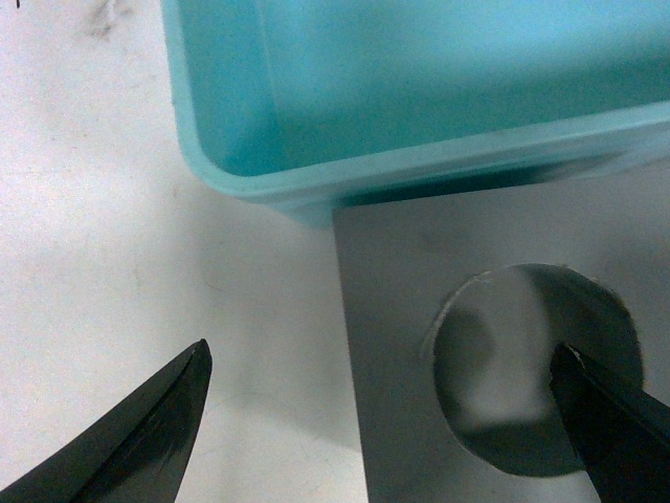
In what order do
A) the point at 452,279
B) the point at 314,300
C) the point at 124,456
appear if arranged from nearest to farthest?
1. the point at 124,456
2. the point at 452,279
3. the point at 314,300

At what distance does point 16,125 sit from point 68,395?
0.413ft

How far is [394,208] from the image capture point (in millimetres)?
104

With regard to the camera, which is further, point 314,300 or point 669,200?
point 314,300

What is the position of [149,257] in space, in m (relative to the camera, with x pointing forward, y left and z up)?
(0.185, 0.082, 0.000)

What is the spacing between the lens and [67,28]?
0.643ft

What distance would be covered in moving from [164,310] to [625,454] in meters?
0.166

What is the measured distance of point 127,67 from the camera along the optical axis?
0.194 metres

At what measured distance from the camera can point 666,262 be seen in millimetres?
101

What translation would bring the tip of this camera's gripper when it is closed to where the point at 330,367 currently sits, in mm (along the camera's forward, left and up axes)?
(77, 11, -25)

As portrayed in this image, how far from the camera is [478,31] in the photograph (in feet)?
0.618

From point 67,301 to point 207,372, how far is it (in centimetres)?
12.1

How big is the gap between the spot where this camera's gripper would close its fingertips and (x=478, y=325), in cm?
2.7

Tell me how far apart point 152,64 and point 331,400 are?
173 millimetres

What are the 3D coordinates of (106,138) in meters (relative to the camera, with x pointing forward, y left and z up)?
(0.190, 0.105, 0.054)

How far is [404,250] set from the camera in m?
0.103

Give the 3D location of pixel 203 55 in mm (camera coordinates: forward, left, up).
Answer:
(97, 31, 47)

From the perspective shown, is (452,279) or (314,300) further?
(314,300)

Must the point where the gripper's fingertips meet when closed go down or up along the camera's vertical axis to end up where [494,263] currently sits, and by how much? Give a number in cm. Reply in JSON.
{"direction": "up", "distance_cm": 2.0}

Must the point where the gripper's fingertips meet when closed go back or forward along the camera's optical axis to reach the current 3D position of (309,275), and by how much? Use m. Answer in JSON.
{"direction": "forward", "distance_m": 0.081}

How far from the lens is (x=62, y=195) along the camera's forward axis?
7.41 inches

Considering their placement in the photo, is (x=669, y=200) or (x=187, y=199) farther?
(x=187, y=199)

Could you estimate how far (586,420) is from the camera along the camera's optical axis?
0.088 m

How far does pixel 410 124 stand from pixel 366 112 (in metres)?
0.020

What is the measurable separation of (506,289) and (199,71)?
0.292 feet

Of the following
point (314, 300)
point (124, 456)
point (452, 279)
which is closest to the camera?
point (124, 456)

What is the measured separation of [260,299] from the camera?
182mm
